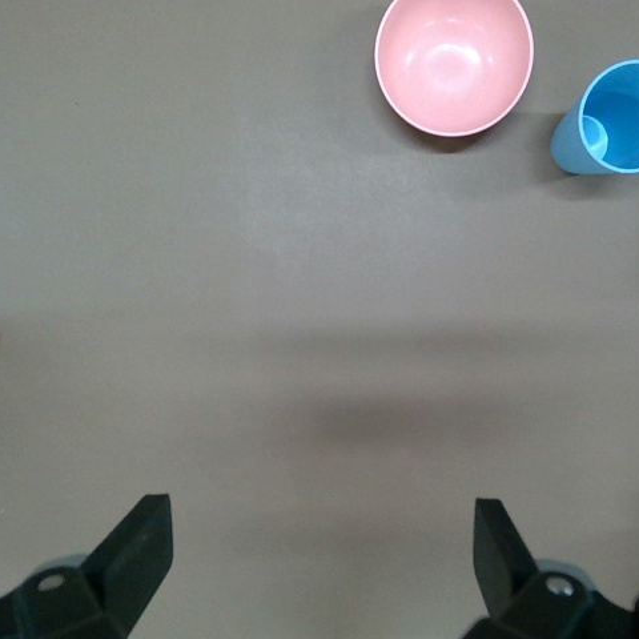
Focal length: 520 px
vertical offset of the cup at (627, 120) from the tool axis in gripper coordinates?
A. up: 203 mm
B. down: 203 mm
A
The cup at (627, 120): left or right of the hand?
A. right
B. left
A
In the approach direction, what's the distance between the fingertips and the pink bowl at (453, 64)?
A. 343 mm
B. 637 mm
A
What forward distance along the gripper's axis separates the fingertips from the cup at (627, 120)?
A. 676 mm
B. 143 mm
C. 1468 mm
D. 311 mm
D
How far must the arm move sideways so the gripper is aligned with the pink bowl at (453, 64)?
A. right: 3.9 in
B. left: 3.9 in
A
